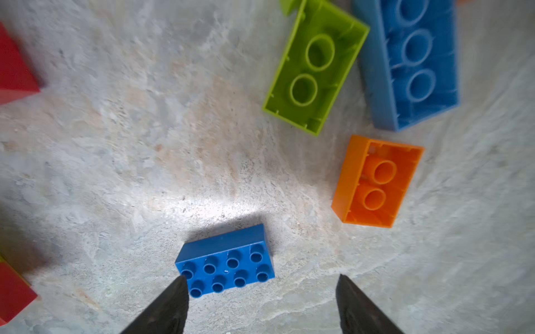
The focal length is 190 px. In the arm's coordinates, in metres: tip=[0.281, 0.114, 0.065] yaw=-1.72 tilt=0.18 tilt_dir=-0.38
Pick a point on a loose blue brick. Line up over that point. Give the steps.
Loose blue brick: pixel (228, 264)
Spot straight below the gripper: (259, 245)
Gap right in the picture ~ -0.019 m
Gap up in the picture ~ -0.012 m
Picture right, in the arm's axes = (cos(yaw), sin(yaw)) = (cos(-1.72), sin(-1.72)) = (-0.149, -0.989)
Picture up, in the arm's axes = (-sin(yaw), cos(yaw)) = (0.989, -0.149)
Move = gap right * picture right + gap up * picture up = -0.019 * (-0.149, -0.989) + (-0.012) * (0.989, -0.149) = (-0.009, 0.021) m
Goal = tip + move = (0.281, 0.114) + (-0.009, 0.021) = (0.272, 0.135) m
Distance to move = sqrt((-0.009)**2 + 0.021**2) = 0.023 m
Lined up before the move (within 0.02 m)? 0.023 >= 0.02, so no
